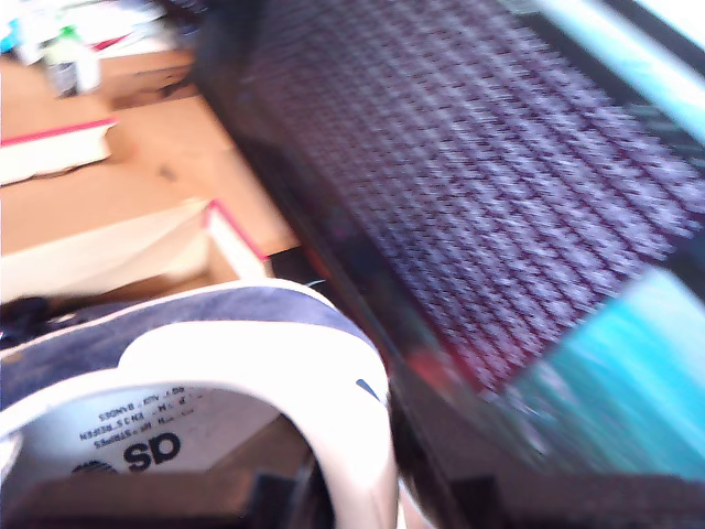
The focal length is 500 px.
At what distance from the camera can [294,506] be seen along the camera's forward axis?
0.244 feet

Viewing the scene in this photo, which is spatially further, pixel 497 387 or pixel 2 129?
pixel 2 129

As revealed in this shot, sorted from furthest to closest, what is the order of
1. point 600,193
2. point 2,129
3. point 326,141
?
point 2,129
point 326,141
point 600,193

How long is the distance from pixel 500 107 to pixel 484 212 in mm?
61

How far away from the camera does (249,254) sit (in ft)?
1.444

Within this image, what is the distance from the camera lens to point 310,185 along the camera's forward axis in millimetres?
446

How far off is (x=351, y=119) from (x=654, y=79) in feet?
0.683

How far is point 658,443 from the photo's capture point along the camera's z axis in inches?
10.09

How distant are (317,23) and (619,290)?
0.969 ft

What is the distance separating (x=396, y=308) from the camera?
392 millimetres

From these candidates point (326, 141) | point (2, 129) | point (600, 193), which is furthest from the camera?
point (2, 129)

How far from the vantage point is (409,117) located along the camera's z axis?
1.113 feet

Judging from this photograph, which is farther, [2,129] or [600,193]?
[2,129]

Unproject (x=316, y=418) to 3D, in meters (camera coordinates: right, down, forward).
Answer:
(-0.007, 0.026, 0.086)

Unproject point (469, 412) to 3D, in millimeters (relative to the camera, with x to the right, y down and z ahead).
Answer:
(79, 106, 358)

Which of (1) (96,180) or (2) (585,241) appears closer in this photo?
(2) (585,241)

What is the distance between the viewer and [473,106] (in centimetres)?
30.2

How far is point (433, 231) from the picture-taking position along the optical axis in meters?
0.343

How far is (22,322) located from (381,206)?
0.979 feet

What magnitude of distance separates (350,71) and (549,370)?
0.826 ft

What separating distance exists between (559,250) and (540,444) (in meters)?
0.126

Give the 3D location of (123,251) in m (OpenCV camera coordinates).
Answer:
(-0.198, -0.011, 0.424)

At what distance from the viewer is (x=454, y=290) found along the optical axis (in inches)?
13.38
